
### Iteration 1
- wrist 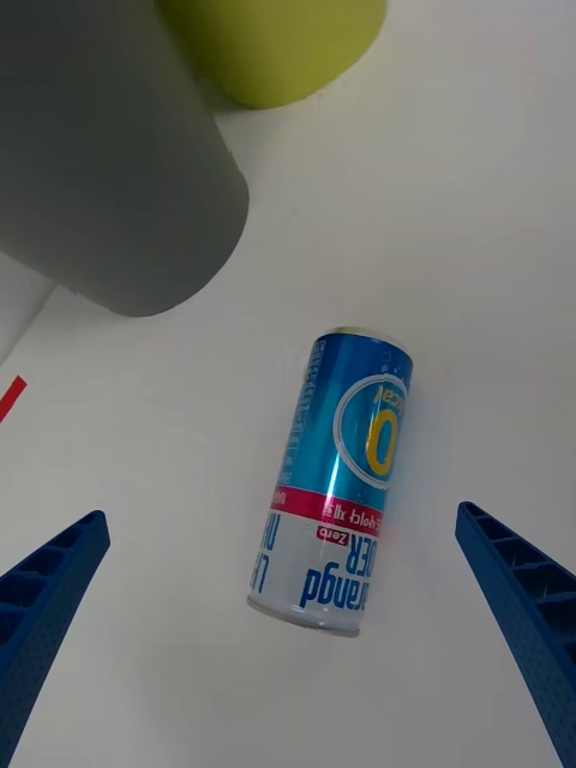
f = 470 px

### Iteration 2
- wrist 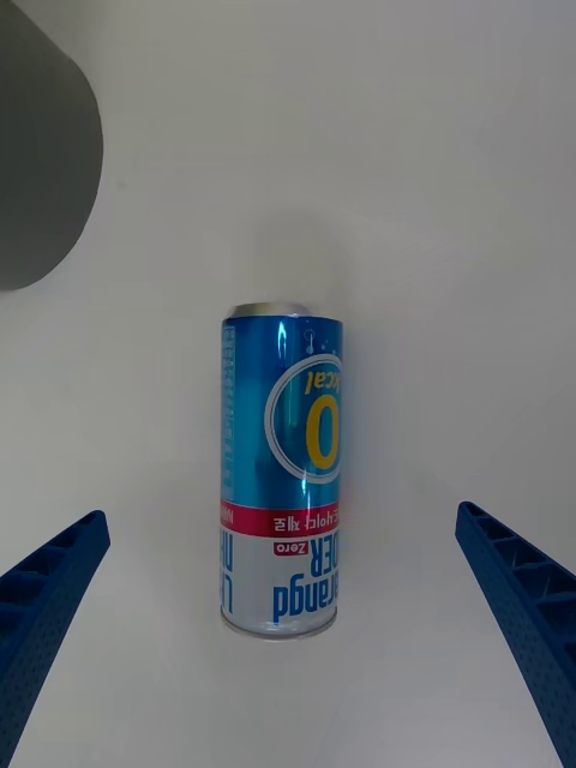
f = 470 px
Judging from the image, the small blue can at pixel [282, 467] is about 12.9 cm long.
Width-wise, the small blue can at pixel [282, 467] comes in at 4.9 cm.
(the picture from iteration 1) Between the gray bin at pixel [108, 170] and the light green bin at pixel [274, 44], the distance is 18.6 cm.
